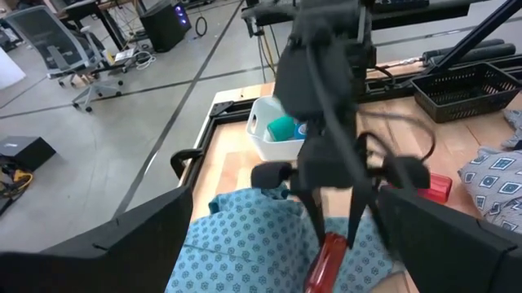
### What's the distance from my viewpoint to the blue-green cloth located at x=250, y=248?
32.7 cm

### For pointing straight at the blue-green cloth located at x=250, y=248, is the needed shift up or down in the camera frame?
down

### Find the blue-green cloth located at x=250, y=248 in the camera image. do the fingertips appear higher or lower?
higher

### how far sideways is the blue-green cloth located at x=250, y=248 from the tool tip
left by 2.6 cm

